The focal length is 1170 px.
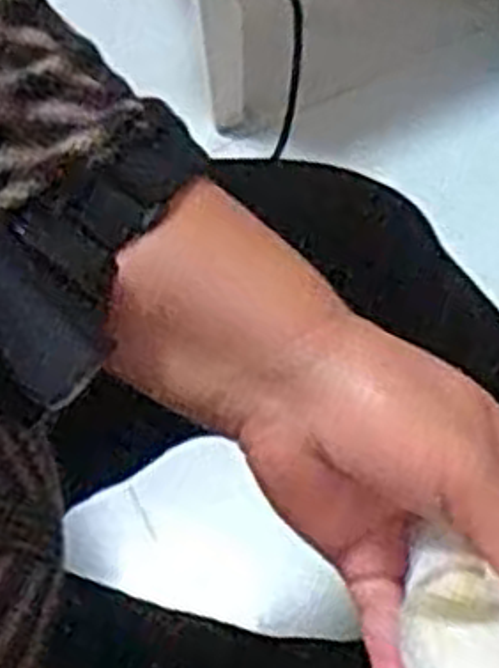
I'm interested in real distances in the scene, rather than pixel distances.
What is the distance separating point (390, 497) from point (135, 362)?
9.4cm

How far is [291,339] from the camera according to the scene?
37.5 cm

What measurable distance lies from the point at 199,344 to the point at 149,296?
0.073ft

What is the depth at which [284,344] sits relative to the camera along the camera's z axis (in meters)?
0.38

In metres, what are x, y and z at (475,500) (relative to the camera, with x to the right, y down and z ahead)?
(0.072, 0.053, 0.375)

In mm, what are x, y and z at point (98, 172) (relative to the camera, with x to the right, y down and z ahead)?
(-48, -51, 371)

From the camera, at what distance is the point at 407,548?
39.0 cm

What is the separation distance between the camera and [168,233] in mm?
372

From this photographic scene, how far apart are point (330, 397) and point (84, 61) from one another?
0.456 ft

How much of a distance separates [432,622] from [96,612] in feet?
0.57

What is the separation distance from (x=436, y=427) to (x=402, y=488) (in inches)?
0.87

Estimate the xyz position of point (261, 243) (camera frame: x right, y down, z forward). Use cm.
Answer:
(0.4, -3.0, 38.5)

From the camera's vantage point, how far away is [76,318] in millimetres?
356

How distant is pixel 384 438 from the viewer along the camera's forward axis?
0.37m

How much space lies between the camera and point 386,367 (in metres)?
0.38

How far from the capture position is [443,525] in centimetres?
37.9

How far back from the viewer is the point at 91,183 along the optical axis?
37.0 centimetres

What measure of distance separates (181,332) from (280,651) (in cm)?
18.3
